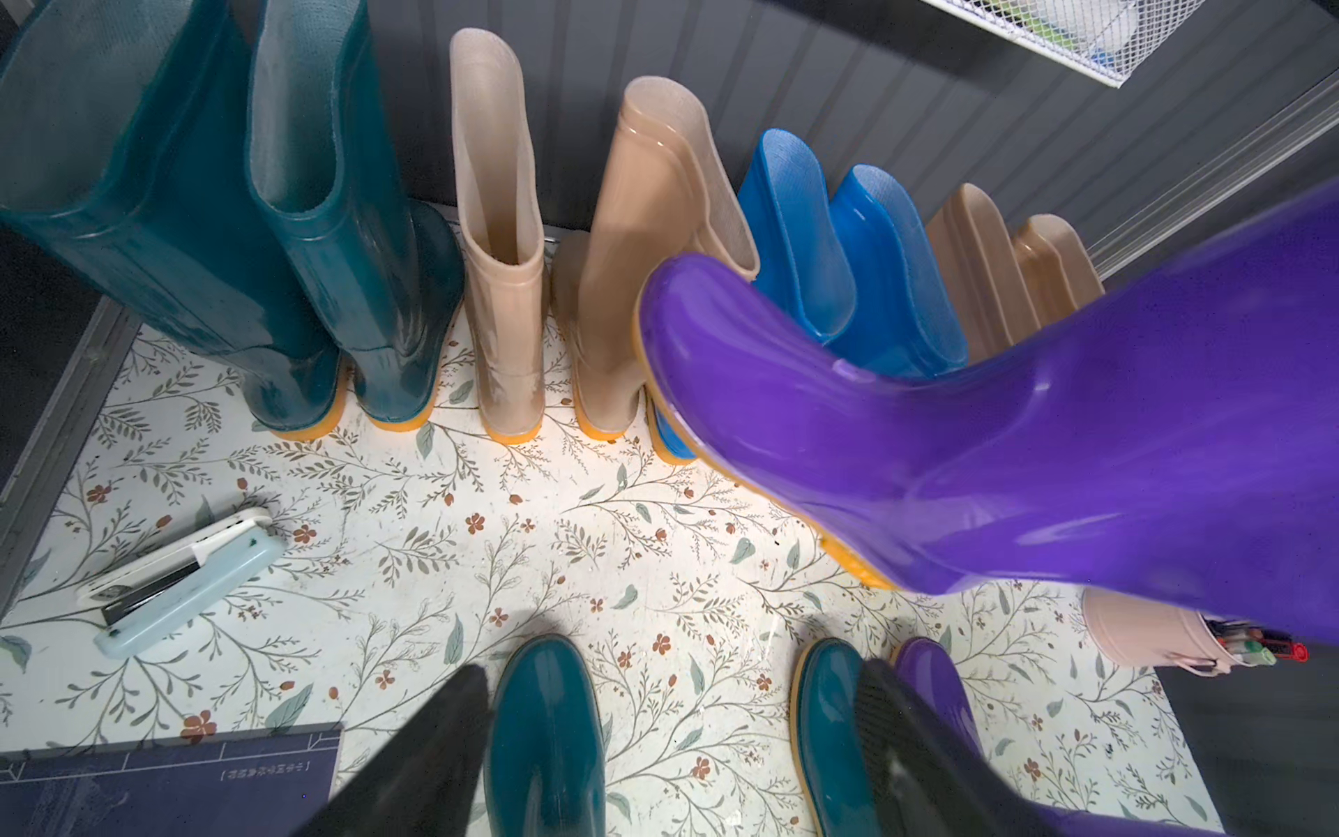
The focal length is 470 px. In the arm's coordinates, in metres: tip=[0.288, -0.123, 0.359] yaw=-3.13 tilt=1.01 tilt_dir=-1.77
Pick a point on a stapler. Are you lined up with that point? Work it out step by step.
Stapler: at (181, 573)
Going straight down, the gripper lands at: (544, 691)
Error right in the picture ~ -0.251 m
Error up in the picture ~ 0.066 m
Picture right, in the arm's axes = (cos(yaw), sin(yaw)) = (cos(-3.13), sin(-3.13)) = (-1.000, -0.012)
Picture up, in the arm's axes = (-sin(yaw), cos(yaw)) = (0.012, -1.000)
Move = error right * picture right + error up * picture up = -0.251 * (-1.000, -0.012) + 0.066 * (0.012, -1.000) = (0.252, -0.063) m
Target = tip + move = (0.288, -0.123) + (0.252, -0.063) = (0.540, -0.186) m
Length of the move = sqrt(0.252**2 + (-0.063)**2) = 0.260 m
Lined up (within 0.02 m)? 0.260 >= 0.02, so no
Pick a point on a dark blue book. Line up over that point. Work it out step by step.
Dark blue book: at (167, 782)
Going straight down, the gripper lands at: (544, 691)
Error right in the picture ~ -0.223 m
Error up in the picture ~ -0.047 m
Picture right, in the arm's axes = (cos(yaw), sin(yaw)) = (cos(-3.13), sin(-3.13)) = (-1.000, -0.012)
Picture up, in the arm's axes = (-sin(yaw), cos(yaw)) = (0.012, -1.000)
Move = error right * picture right + error up * picture up = -0.223 * (-1.000, -0.012) + (-0.047) * (0.012, -1.000) = (0.222, 0.050) m
Target = tip + move = (0.288, -0.123) + (0.222, 0.050) = (0.510, -0.073) m
Length of the move = sqrt(0.222**2 + 0.050**2) = 0.228 m
Already lined up (within 0.02 m)? 0.228 >= 0.02, so no
